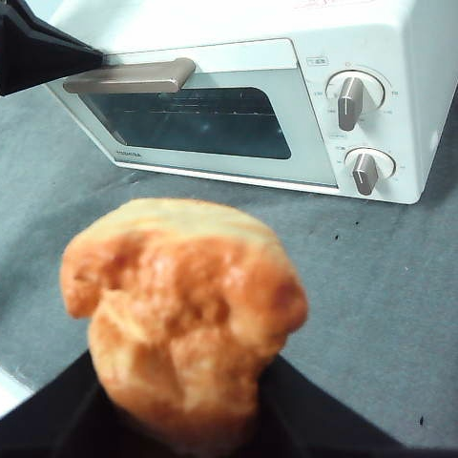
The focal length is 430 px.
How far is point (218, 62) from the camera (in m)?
0.316
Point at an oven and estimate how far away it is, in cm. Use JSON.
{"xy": [399, 56], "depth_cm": 24.4}
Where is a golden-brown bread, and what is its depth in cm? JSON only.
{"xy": [185, 304], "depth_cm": 7.5}
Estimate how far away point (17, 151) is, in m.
0.759
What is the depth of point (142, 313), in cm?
7.6
